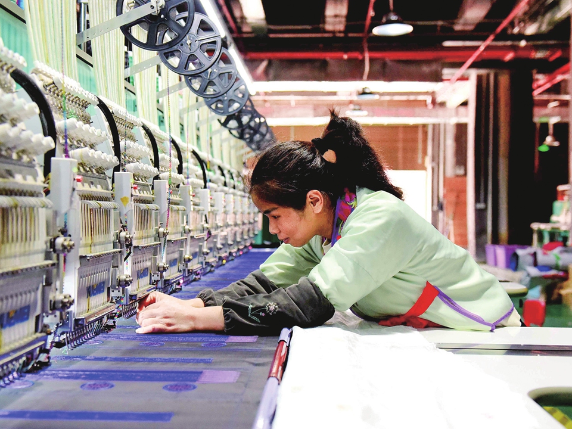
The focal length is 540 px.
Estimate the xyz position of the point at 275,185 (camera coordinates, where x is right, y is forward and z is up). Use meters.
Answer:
(-0.03, 1.72, 0.09)

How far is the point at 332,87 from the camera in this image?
9.61 meters

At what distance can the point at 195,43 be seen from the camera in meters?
2.79

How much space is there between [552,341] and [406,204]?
61 centimetres

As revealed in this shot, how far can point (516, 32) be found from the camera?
7928mm

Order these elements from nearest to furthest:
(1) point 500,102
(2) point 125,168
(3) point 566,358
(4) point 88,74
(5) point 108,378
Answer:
(5) point 108,378 → (3) point 566,358 → (2) point 125,168 → (4) point 88,74 → (1) point 500,102

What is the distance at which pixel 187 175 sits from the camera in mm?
3119

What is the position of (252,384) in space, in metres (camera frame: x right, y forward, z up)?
(-0.07, 1.17, -0.37)

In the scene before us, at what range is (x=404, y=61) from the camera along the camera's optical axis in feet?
28.0

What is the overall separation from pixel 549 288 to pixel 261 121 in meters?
3.83

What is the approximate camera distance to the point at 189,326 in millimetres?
1663

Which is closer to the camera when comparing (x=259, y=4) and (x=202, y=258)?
(x=202, y=258)

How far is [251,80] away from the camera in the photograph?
5978 mm

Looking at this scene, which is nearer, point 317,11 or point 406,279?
point 406,279

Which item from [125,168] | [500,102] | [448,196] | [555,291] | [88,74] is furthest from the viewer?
[448,196]

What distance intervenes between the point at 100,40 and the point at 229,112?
202 centimetres

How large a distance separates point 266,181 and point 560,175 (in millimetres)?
15434

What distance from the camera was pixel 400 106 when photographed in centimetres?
1344

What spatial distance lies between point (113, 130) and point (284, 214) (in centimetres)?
73

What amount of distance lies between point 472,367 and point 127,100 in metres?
2.72

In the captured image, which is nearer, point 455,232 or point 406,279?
point 406,279

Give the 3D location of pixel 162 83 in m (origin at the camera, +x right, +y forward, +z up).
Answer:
(-0.83, 3.63, 0.88)

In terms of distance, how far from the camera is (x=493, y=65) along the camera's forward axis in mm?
8613
